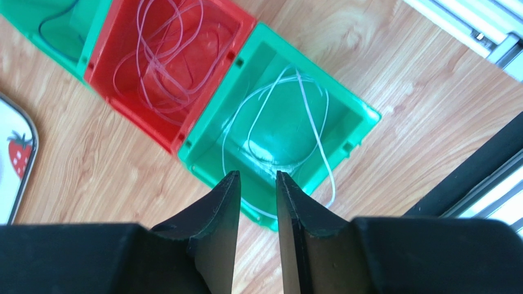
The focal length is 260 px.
If the gripper is at the image centre, which way, left or right, must it move in the image to get away from the red bin at (135, 86)? right
Suppose the photo fades out column by column, beginning on the left. Is the red bin at (135, 86) gone before the middle of the picture? yes
